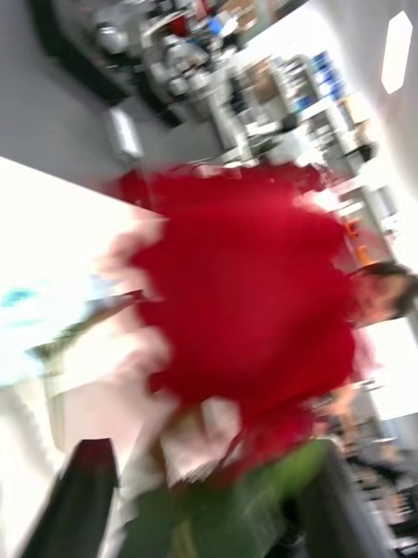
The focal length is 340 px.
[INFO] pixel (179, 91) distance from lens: 3.72 meters
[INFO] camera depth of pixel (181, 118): 3.75 meters
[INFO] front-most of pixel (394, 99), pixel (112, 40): Pixel (112, 40)
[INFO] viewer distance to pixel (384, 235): 4.83 meters
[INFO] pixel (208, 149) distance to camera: 4.80 meters
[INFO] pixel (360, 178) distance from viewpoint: 4.95 meters
